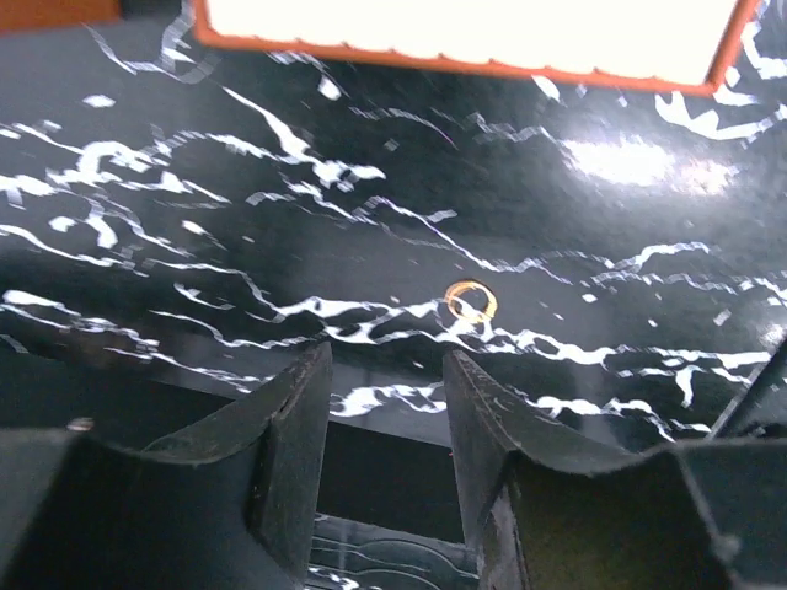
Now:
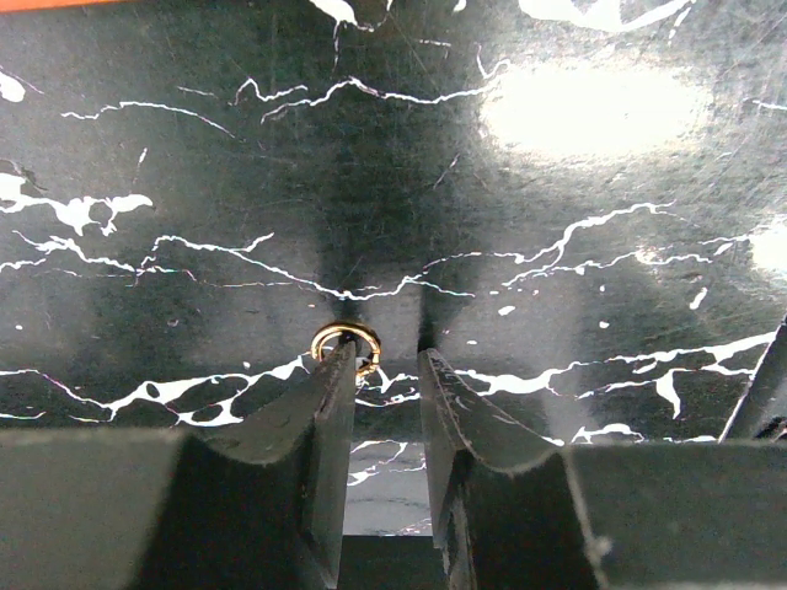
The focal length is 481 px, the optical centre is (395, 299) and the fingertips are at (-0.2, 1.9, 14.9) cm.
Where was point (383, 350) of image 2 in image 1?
[496, 308]
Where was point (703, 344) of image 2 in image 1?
[717, 351]
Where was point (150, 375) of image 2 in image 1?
[321, 293]
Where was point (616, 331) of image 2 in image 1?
[659, 329]
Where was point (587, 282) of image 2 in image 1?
[649, 290]
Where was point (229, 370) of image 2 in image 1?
[379, 301]
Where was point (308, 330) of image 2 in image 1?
[448, 282]
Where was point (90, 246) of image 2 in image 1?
[329, 196]
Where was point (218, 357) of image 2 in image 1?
[376, 289]
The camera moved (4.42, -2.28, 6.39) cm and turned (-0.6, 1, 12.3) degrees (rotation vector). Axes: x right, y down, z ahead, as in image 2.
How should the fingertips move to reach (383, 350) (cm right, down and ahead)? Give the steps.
Match in image 1: (496, 308)
Lens distortion: small
Corrected for the turn = (496, 308) rotated by (0.6, -1, -12.3) degrees = (486, 282)
Parallax in x = 486 − 383 = 103 px
Pixels from centre = 486 − 395 = 91 px
Depth = (focal length × move right − pixels from centre × move ahead) ÷ parallax = (481 × 4.42 − 91 × 6.39) ÷ 103 = (2126.02 − 581.49) ÷ 103 = 1544.53 ÷ 103 = 15.0 cm
Right of the camera = (x − centre x) × depth ÷ focal length = (383 − 395) × 15.0 ÷ 481 = -0.4 cm
Down from the camera = (y − centre y) × depth ÷ focal length = (350 − 299) × 15.0 ÷ 481 = 1.6 cm
From the fingertips = (right, down, depth) − fingertips = (-0.4, 1.6, 15.0) − (-0.2, 1.9, 14.9) = (-0.2, -0.3, 0.1) cm
Is that point where the fingertips would close? yes
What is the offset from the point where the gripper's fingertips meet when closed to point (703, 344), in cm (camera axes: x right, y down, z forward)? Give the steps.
Match in image 1: (717, 351)
Lens distortion: small
Corrected for the turn = (717, 351) rotated by (0.6, -1, -12.3) degrees = (708, 277)
Parallax in y = 277 − 344 = -67 px
Pixels from centre = 277 − 299 = -22 px
Depth = (focal length × move down − pixels from centre × move ahead) ÷ parallax = (481 × (-2.28) − (-22) × 6.39) ÷ (-67) = (-1096.68 − (-140.58)) ÷ (-67) = -956.1 ÷ (-67) = 14.3 cm
Right of the camera ≈ 9.3 cm
Down from the camera ≈ 1.4 cm
From the fingertips = (right, down, depth) − fingertips = (9.3, 1.4, 14.3) − (-0.2, 1.9, 14.9) = (9.5, -0.5, -0.6) cm
Is that point where the fingertips would close? no
